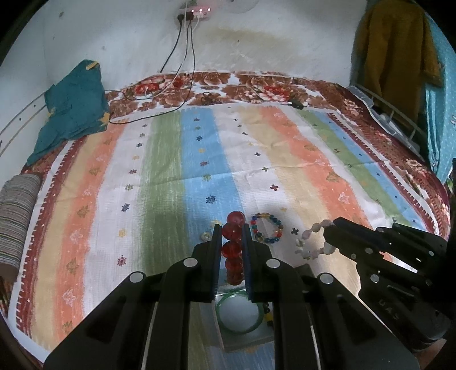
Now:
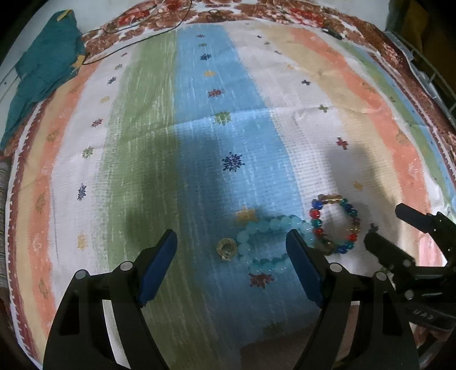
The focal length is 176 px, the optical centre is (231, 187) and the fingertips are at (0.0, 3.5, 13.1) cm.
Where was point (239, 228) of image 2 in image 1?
[213, 228]
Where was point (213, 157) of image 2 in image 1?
[202, 196]
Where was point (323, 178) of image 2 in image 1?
[258, 206]
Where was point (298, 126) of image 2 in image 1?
[247, 181]
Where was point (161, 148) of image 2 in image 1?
[175, 190]
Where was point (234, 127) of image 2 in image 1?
[213, 182]
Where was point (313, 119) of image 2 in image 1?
[257, 176]
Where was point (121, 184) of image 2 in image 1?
[152, 205]
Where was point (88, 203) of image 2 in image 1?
[130, 213]
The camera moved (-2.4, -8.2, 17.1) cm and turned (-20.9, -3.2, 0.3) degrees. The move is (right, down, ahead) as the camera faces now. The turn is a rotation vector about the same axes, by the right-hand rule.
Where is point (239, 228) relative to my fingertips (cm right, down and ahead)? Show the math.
Same point in image 1: (213, 228)
Lens distortion: small
Corrected for the turn = (213, 228) rotated by (20.9, 3.2, -0.3) degrees = (223, 163)
Shift in y = 163 - 228 = -65 px
Pixels from centre = 163 - 187 = -24 px
Depth = (focal length * move down - pixels from centre * move ahead) / shift = (176 * (-8.2) - (-24) * 17.1) / (-65) = (-1443.2 - (-410.4)) / (-65) = -1032.8 / (-65) = 15.9 cm
Right of the camera = (x - centre x) * depth / focal length = (239 - 231) * 15.9 / 176 = 0.7 cm
Down from the camera = (y - centre y) * depth / focal length = (228 - 187) * 15.9 / 176 = 3.7 cm
Offset = (right, down, depth) - fingertips = (0.7, 3.7, 15.9) - (0.0, 3.5, 13.1) = (0.7, 0.2, 2.8) cm
Is that point where the fingertips would close? no
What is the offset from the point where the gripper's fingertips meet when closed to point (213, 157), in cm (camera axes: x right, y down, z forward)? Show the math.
Same point in image 1: (202, 196)
Lens distortion: small
Corrected for the turn = (202, 196) rotated by (20.9, 3.2, -0.3) degrees = (211, 130)
Shift in y = 130 - 157 = -27 px
Pixels from centre = 130 - 187 = -57 px
Depth = (focal length * move down - pixels from centre * move ahead) / shift = (176 * (-8.2) - (-57) * 17.1) / (-27) = (-1443.2 - (-974.7)) / (-27) = -468.5 / (-27) = 17.4 cm
Right of the camera = (x - centre x) * depth / focal length = (213 - 231) * 17.4 / 176 = -1.8 cm
Down from the camera = (y - centre y) * depth / focal length = (157 - 187) * 17.4 / 176 = -3.0 cm
Offset = (right, down, depth) - fingertips = (-1.8, -3.0, 17.4) - (0.0, 3.5, 13.1) = (-1.8, -6.5, 4.3) cm
Is that point where the fingertips would close? no
